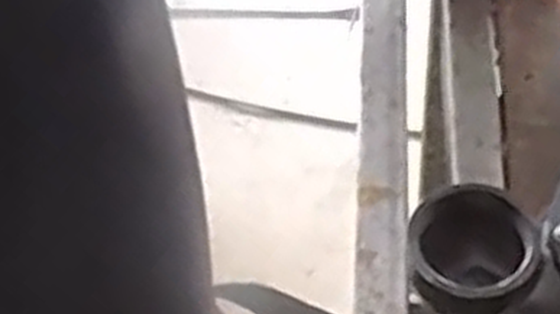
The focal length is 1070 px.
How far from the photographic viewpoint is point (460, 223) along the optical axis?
0.646 metres

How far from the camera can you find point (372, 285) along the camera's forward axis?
69.7cm

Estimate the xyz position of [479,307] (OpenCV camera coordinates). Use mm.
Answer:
(114, 86, 600)

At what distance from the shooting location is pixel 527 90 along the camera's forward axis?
818 mm

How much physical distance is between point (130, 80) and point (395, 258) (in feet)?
1.410

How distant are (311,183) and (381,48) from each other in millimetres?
929

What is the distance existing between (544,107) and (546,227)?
0.708 feet

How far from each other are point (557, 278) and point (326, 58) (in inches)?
45.87

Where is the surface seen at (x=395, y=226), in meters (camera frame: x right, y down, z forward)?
(0.078, 0.046, 0.712)

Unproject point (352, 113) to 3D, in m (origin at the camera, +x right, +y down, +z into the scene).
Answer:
(0.117, -0.069, 1.721)

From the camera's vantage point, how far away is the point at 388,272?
0.698m

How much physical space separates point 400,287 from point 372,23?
23.8 centimetres

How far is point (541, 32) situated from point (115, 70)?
0.571m

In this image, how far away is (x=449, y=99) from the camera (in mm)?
770

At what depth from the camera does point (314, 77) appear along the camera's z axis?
5.711ft

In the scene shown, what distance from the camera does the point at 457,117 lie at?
76.4 centimetres

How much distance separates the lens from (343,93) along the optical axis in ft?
5.668

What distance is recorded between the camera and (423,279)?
23.21 inches

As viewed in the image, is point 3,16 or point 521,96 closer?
point 3,16
